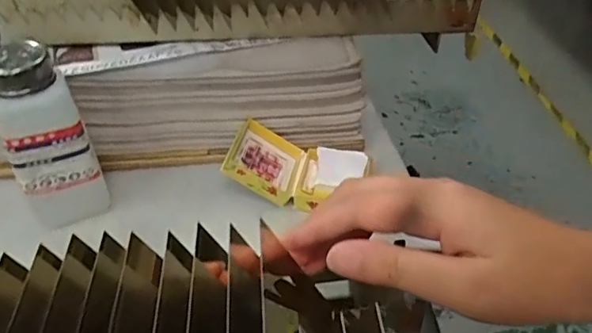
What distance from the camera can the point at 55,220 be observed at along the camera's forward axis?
1.289 ft

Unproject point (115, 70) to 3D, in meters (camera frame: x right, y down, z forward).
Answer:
(-0.132, -0.069, 0.390)

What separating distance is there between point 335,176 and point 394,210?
165mm

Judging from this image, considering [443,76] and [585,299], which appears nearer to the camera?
[585,299]

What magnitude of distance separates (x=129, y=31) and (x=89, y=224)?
5.96 inches

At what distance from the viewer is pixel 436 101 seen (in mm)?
1755

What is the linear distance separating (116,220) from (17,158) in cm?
8.2

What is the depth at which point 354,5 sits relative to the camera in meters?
0.414

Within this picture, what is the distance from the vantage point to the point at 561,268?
0.226 meters

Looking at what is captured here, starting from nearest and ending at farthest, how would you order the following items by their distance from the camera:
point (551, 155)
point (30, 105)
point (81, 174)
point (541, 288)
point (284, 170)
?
point (541, 288)
point (30, 105)
point (81, 174)
point (284, 170)
point (551, 155)

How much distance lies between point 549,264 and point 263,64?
0.258 meters

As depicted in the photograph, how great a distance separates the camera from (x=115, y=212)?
1.327ft

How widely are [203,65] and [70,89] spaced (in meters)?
0.098

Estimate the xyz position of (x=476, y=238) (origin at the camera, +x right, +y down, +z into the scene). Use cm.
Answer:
(7.8, 3.1, 23.1)

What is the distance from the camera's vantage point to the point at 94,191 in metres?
0.411

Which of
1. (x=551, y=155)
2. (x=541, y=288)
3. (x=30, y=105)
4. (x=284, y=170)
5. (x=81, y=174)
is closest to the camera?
(x=541, y=288)

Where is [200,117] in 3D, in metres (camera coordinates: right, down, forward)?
(-0.075, -0.038, 0.423)

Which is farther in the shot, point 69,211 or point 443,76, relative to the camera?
point 443,76

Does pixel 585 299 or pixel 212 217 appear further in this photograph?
pixel 212 217

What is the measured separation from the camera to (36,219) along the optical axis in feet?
1.284

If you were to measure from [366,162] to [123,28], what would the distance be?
21.5 centimetres

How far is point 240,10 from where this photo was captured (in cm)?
41.7

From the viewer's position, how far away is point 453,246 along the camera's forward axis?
0.236 meters
